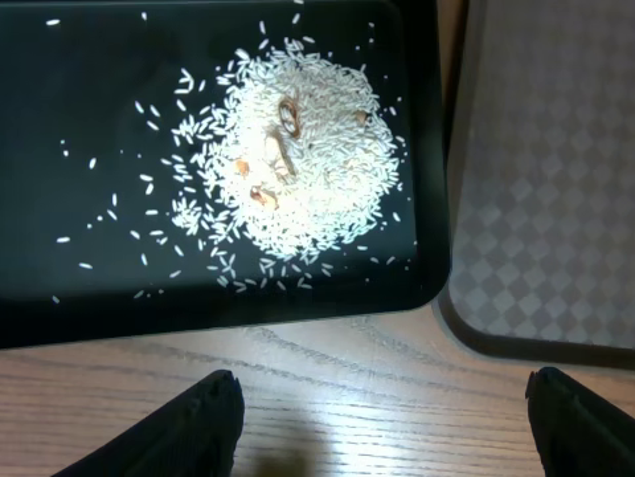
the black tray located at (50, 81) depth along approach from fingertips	18 centimetres
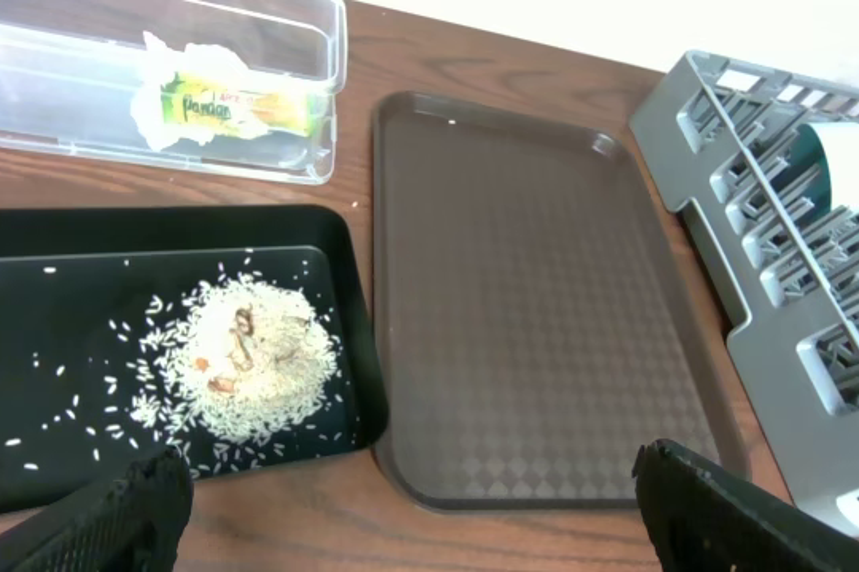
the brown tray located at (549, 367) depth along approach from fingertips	28 centimetres
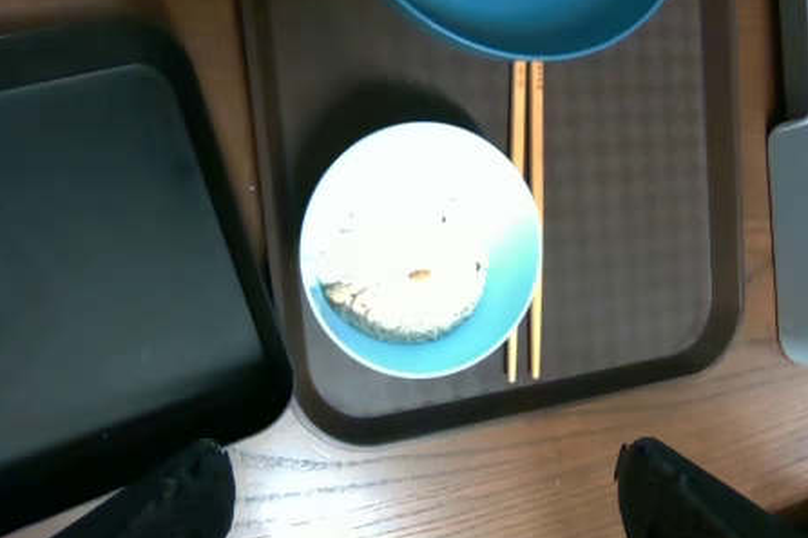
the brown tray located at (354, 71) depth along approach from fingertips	25 centimetres
